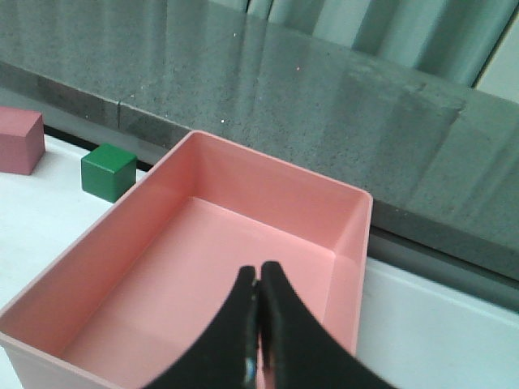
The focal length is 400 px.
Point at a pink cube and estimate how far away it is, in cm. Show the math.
Location: (22, 143)
Opposite edges: (22, 109), (22, 173)
Apparent size = 173 - 109 = 64 px
Real size ≈ 8.5 cm
Distance = focal length × real size / apparent size = 400 × 8.5 / 64 = 53.1 cm
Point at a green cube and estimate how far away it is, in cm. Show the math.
Location: (109, 168)
Opposite edges: (98, 196), (117, 147)
Apparent size = √((117 - 98)² + (196 - 147)²) = 53 px
Real size ≈ 6.8 cm
Distance = focal length × real size / apparent size = 400 × 6.8 / 53 = 51.3 cm
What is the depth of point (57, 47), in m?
0.623
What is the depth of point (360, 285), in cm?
36.8
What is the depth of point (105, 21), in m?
0.767
